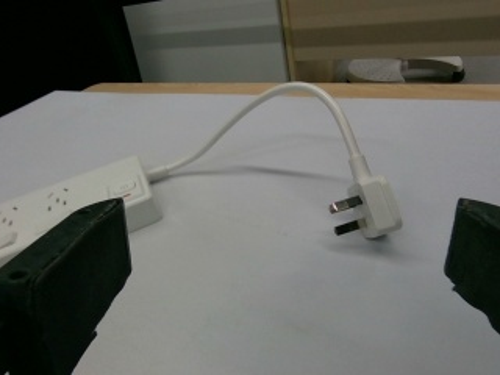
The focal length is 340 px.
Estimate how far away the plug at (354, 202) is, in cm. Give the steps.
Physical size ≈ 3.9 cm
Opposite edges: (332, 212), (390, 188)
Size in pixels = √((390 − 332)² + (212 − 188)²) = 63 px
Distance = focal length × physical size / size in pixels = 340 × 3.9 / 63 = 21.0 cm
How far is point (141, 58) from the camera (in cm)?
181.3
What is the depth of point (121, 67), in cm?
153.8
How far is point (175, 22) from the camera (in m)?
1.619
